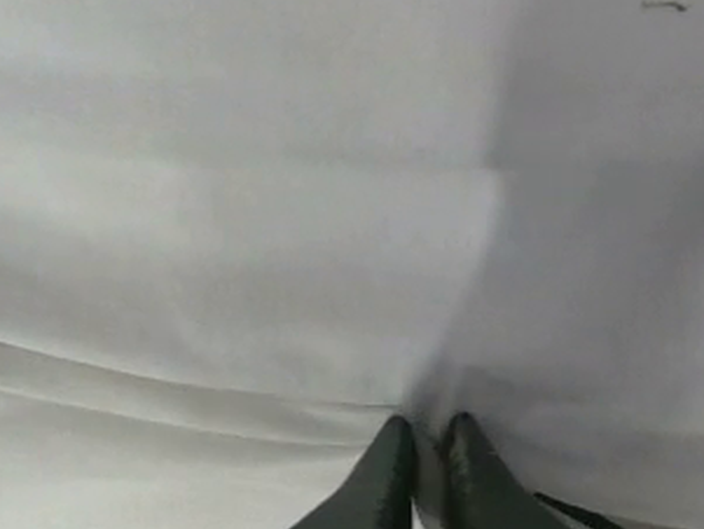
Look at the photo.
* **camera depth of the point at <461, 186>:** 11.8 centimetres
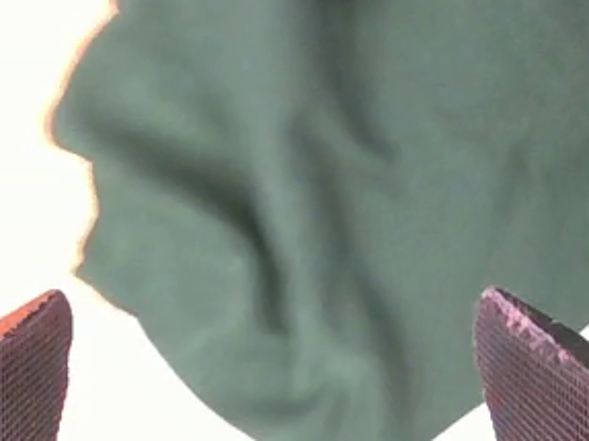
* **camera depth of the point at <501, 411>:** 13.5 centimetres
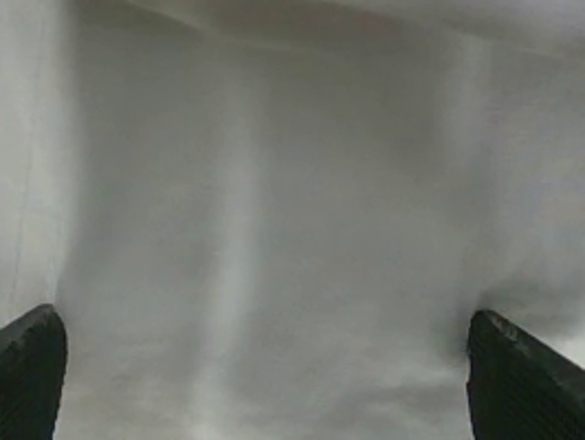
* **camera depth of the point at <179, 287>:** 14.5 centimetres
